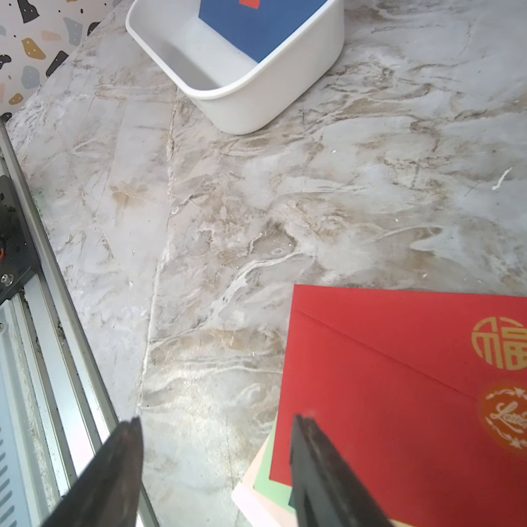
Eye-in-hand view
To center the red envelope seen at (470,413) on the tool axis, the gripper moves 5 in to the right and 2 in down.
